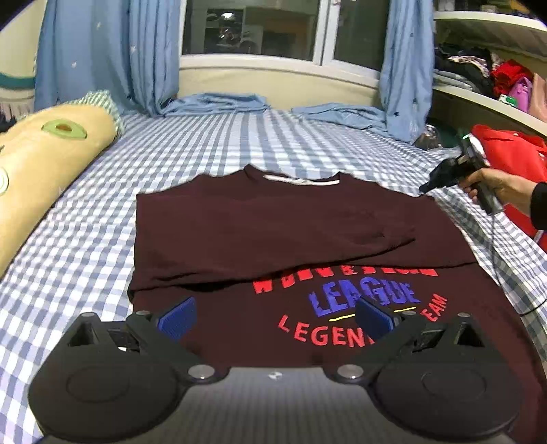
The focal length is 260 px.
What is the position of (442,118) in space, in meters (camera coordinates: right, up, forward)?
(1.034, 0.743, 1.201)

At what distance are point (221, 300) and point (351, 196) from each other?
348mm

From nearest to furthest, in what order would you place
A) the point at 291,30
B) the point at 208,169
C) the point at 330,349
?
the point at 330,349
the point at 208,169
the point at 291,30

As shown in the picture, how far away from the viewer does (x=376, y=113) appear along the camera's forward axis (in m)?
1.16

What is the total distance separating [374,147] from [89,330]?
0.99 meters

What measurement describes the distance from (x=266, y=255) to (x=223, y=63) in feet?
4.02

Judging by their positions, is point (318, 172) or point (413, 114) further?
point (413, 114)

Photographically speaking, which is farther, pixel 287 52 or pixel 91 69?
pixel 287 52

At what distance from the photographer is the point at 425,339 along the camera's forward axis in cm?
7.9

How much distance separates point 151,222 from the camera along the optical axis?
0.34 metres

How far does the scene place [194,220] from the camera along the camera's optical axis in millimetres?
355

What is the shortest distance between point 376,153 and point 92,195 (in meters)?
0.86

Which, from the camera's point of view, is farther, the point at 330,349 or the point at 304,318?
the point at 304,318

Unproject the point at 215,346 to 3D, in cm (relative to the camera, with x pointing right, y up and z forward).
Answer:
(-5.4, -9.8, 20.7)

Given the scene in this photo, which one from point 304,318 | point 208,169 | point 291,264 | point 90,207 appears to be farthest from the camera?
point 208,169

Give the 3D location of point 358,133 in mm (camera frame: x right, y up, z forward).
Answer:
(363, 462, 1020)

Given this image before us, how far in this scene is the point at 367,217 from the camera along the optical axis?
17.00 inches

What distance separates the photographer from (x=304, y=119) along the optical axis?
1.11 metres

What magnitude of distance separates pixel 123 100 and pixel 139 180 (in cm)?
92.1

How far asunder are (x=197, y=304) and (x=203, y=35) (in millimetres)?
1462

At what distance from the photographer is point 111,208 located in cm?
38.8

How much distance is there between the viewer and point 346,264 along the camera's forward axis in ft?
1.08

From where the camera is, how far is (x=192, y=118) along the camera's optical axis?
979mm
